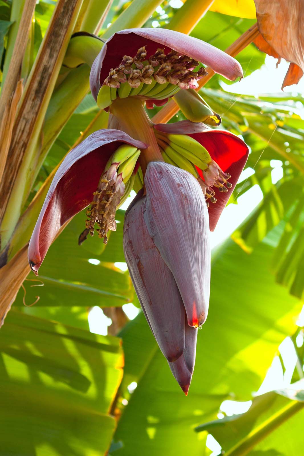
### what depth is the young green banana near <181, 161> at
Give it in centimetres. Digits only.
70.3

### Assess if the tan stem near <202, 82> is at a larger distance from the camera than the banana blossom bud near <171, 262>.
yes

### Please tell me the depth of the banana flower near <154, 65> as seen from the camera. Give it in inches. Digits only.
26.6

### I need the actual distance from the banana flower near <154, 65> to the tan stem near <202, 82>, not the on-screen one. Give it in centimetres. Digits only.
18.4

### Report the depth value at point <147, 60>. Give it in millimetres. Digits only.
688

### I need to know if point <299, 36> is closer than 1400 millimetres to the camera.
yes

